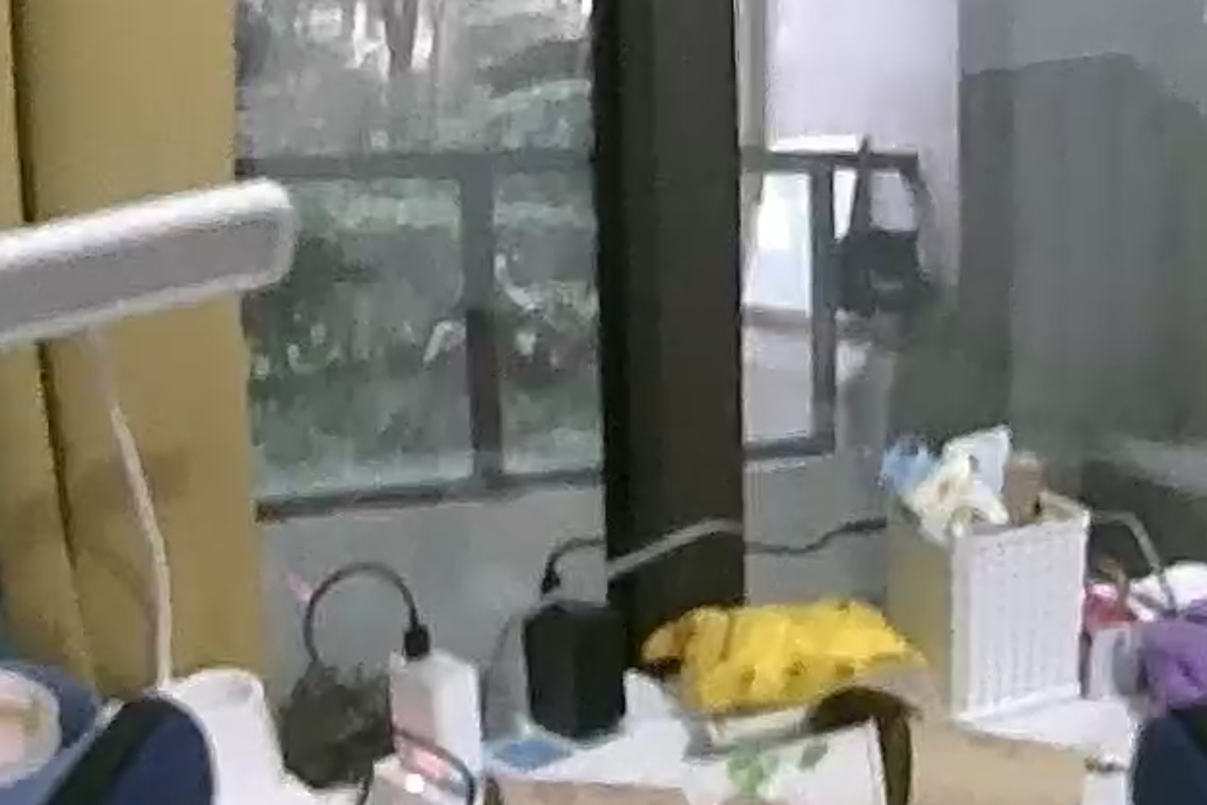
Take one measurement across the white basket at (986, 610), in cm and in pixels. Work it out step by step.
True span ≈ 11.8 cm
Opposite edges: (892, 619), (1083, 597)
Apparent span = √((1083 - 892)² + (619 - 597)²) = 192 px
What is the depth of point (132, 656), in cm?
54.5
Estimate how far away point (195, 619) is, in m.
0.559
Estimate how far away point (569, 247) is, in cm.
76.9
